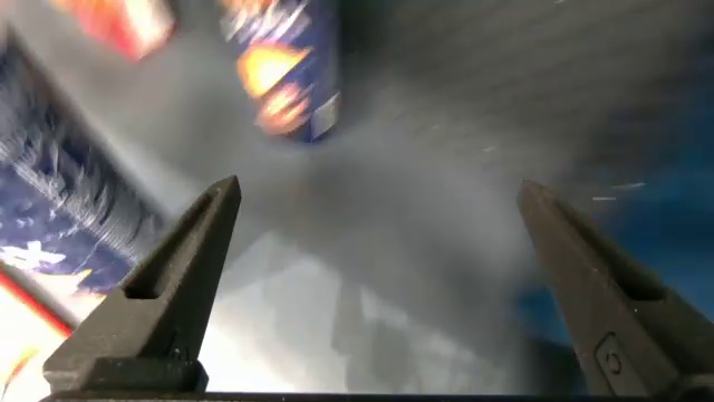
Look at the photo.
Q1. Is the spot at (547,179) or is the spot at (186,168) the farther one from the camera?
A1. the spot at (186,168)

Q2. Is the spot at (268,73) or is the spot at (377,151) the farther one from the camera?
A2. the spot at (377,151)

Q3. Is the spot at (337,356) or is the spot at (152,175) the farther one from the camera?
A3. the spot at (152,175)

